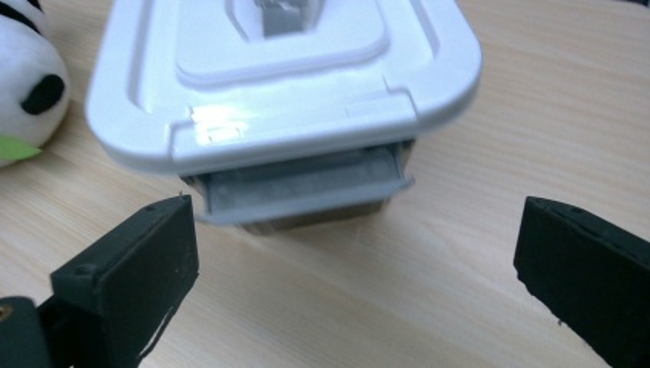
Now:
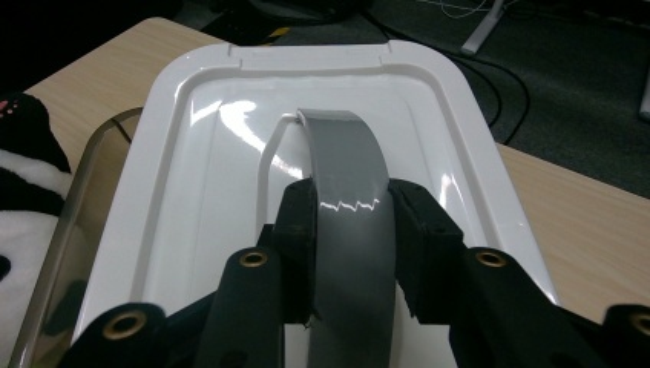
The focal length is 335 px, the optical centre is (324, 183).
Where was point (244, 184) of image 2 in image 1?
out of view
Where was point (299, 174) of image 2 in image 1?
out of view
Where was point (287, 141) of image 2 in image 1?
out of view
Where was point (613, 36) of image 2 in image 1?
out of view
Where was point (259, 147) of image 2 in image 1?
out of view
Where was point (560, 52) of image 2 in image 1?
out of view
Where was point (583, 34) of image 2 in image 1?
out of view
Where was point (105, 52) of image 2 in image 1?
out of view
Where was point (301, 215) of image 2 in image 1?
on the gripper
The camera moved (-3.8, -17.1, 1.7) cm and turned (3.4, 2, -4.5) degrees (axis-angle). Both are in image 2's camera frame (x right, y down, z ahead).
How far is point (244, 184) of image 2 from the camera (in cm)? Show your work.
Match in image 1: out of view, so can't triangulate
Depth by eye ≈ 15.6 cm
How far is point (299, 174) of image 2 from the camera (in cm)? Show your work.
Match in image 1: out of view, so can't triangulate
Depth by eye ≈ 15.8 cm
